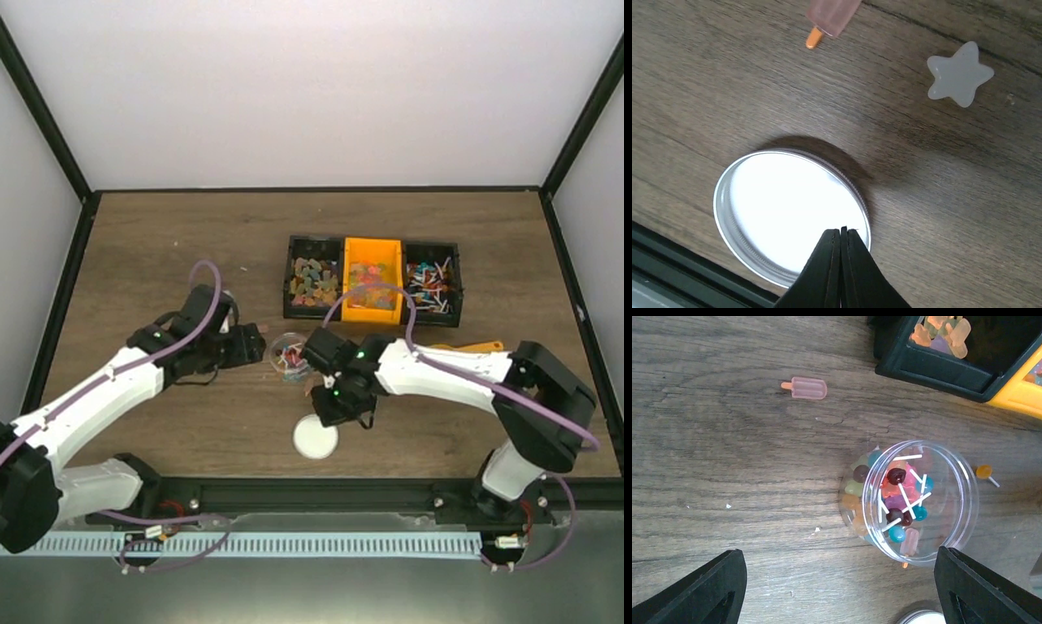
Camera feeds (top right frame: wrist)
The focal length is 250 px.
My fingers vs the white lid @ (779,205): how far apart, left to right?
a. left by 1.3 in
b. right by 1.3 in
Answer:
a
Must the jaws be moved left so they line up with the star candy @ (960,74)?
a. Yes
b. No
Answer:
b
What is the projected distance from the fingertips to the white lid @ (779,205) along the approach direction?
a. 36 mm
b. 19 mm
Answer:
a
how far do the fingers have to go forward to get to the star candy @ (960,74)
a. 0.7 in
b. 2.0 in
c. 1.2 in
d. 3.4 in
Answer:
a
